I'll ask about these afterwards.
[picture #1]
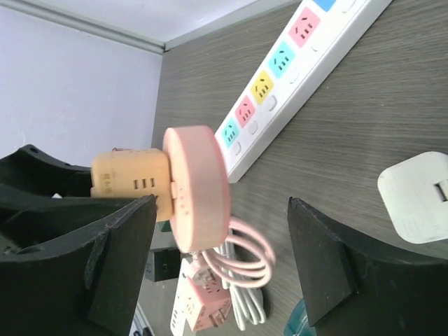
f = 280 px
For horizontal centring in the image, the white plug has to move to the left.
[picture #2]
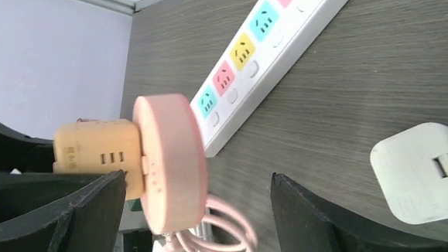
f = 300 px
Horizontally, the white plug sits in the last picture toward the right.
